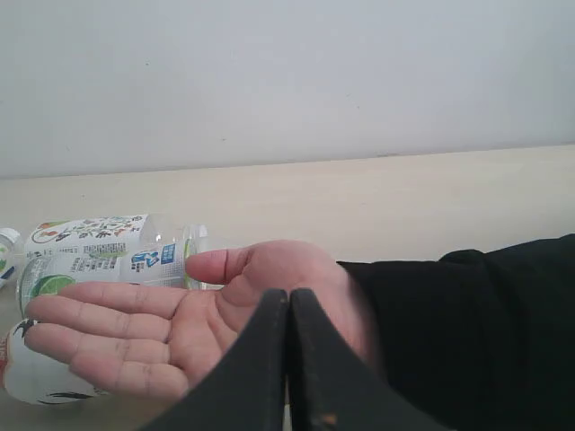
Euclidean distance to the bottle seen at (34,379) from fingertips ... 27.1 cm
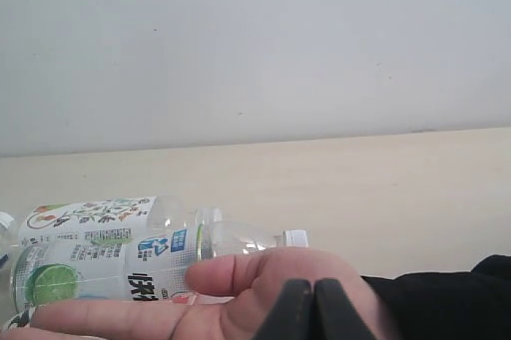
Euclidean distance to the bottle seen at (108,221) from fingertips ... 35.9 cm
